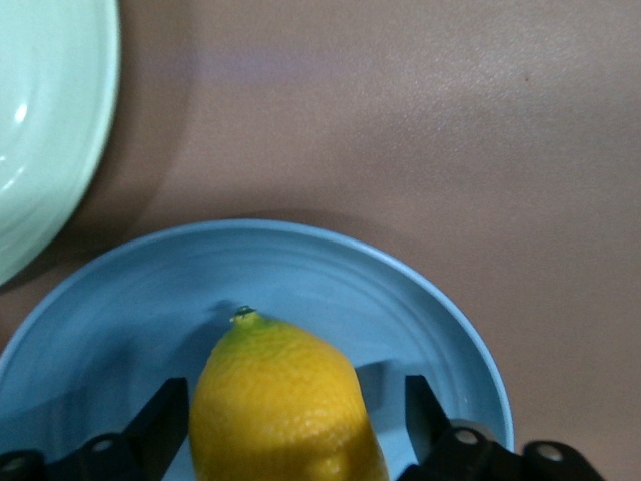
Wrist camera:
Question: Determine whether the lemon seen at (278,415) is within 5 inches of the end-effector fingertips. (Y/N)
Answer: Y

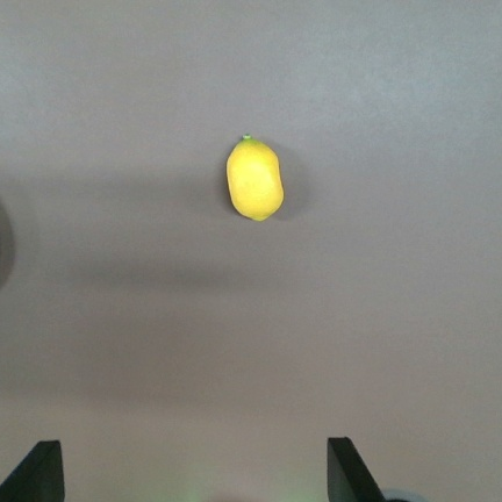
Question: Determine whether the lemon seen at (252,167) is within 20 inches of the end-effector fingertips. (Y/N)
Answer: Y

